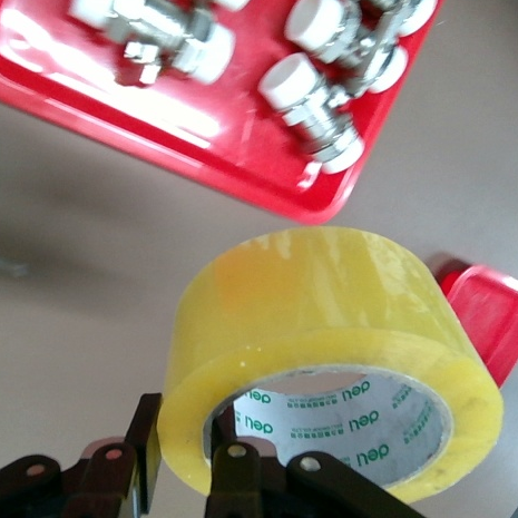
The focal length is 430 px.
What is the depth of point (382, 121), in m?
0.406
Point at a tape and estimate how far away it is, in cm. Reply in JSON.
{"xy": [320, 305], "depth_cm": 11.2}
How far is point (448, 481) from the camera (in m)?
0.148
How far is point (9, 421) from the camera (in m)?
0.382
